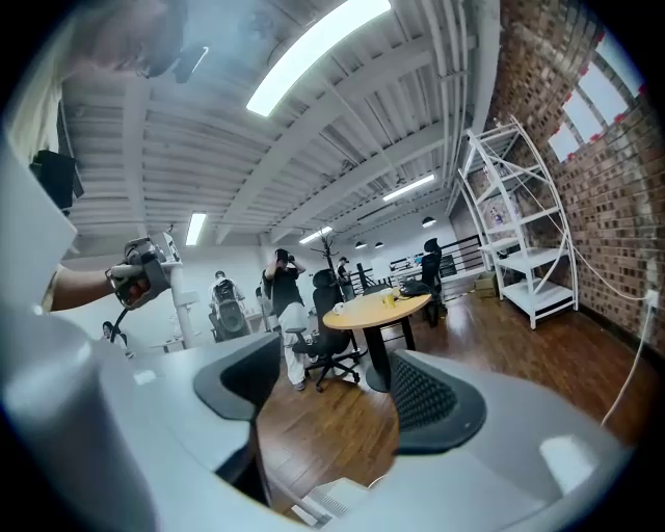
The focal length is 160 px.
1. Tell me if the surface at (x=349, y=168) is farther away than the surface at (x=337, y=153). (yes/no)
Yes.
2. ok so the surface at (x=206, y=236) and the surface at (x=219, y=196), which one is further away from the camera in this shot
The surface at (x=206, y=236).
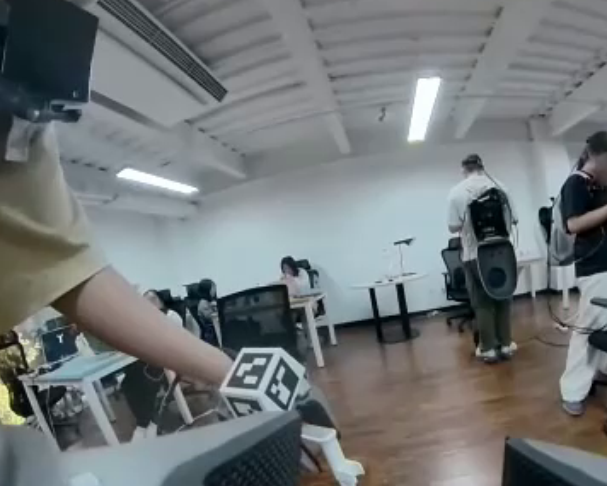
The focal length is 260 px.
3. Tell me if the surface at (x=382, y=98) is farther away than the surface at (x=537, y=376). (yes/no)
Yes.
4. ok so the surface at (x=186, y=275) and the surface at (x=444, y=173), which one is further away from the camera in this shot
The surface at (x=186, y=275).
